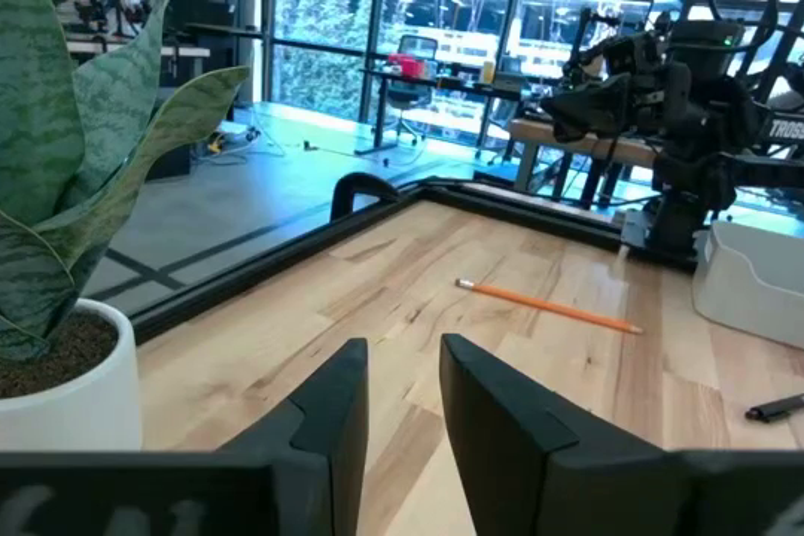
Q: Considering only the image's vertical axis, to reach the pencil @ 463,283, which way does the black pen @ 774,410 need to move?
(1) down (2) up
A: 2
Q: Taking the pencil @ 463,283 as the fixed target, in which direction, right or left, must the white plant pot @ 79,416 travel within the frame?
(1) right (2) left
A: 1
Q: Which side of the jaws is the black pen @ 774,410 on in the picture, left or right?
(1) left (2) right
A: 2
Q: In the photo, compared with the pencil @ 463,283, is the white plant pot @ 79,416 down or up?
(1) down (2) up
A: 1
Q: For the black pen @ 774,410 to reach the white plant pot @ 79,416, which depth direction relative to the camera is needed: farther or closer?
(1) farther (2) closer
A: 2
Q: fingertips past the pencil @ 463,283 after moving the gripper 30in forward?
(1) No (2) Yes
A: 2
